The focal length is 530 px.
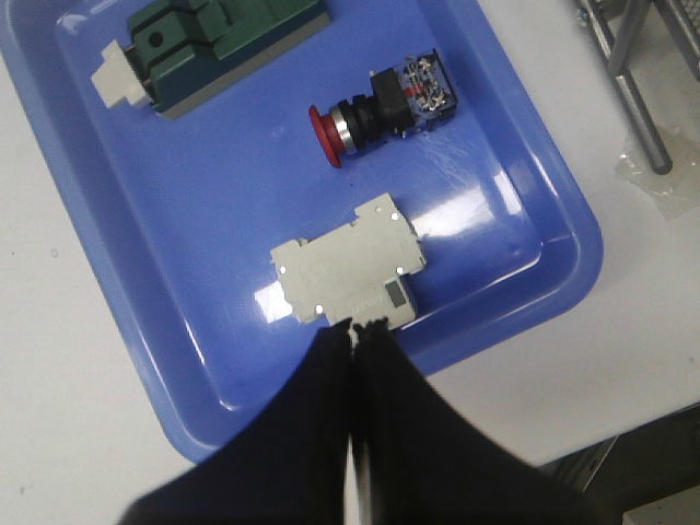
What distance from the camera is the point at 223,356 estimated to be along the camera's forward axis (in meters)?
0.334

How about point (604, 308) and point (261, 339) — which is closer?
point (604, 308)

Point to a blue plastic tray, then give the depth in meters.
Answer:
(196, 230), 0.340 meters

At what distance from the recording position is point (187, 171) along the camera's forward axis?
1.121 feet

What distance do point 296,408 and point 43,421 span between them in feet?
1.158

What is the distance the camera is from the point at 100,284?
0.321m

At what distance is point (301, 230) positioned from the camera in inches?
12.76

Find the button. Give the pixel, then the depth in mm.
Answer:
[383, 107], 285 mm

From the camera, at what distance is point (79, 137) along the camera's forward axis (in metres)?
0.333

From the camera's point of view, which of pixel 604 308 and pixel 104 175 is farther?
pixel 104 175

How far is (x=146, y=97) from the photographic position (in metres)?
0.310

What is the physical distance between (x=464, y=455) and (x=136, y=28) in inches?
12.03

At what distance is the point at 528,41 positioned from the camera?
1.011 ft

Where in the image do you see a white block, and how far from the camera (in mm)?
(347,266), 286 mm

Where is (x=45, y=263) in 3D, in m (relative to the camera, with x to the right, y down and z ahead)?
(-0.205, 0.017, 0.364)

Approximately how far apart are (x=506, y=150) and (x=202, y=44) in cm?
17.8

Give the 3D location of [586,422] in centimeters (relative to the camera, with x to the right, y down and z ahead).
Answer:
(12.9, 10.1, 29.5)

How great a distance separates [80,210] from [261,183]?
108 millimetres

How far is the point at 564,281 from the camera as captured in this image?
274mm

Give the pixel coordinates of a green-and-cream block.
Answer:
[207,43]
